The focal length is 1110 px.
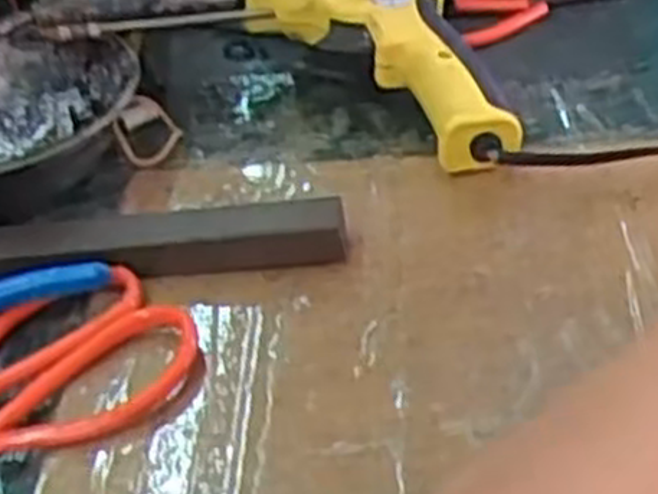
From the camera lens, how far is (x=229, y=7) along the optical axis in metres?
0.500

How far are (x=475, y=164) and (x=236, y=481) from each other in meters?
0.170

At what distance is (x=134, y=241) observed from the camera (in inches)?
15.70

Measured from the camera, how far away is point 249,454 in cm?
33.1

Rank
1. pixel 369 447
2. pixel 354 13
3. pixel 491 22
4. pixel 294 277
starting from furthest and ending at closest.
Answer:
pixel 491 22 → pixel 354 13 → pixel 294 277 → pixel 369 447

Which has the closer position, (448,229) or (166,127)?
(448,229)

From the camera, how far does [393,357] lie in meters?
0.359

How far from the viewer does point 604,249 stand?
390 millimetres

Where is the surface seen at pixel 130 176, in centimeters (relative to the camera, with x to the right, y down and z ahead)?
(-8.0, -2.8, 46.5)

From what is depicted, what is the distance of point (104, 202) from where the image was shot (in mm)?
449

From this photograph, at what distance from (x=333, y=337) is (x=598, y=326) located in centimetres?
8.8

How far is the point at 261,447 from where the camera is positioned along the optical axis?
1.094ft

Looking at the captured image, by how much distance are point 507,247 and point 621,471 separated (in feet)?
0.754

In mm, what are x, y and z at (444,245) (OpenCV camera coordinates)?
(42, 0, 405)

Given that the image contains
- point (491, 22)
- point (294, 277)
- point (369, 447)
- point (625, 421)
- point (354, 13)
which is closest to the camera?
point (625, 421)

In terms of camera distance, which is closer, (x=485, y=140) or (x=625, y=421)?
(x=625, y=421)

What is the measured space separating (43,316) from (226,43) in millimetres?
191

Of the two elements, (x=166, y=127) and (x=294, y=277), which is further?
(x=166, y=127)

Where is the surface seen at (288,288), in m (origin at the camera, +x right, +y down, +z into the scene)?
(-0.014, 0.015, 0.398)

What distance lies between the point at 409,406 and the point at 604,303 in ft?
0.260

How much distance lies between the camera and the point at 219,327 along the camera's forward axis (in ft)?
1.242

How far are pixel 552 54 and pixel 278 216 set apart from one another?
0.179 m

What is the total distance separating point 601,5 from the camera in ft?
1.759
